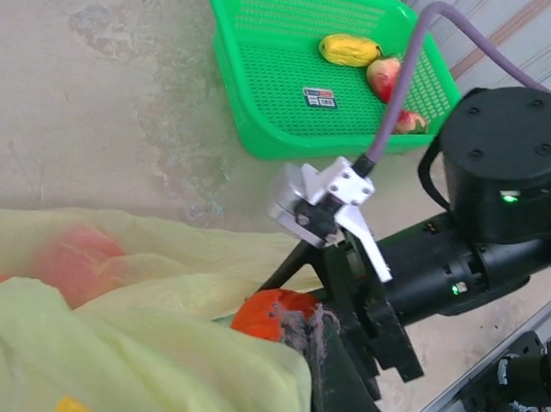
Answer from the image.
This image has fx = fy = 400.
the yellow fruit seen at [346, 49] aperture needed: 4.4 centimetres
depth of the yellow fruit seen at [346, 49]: 61.9 centimetres
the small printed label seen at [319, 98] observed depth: 59.6 centimetres
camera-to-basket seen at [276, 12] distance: 56.2 centimetres
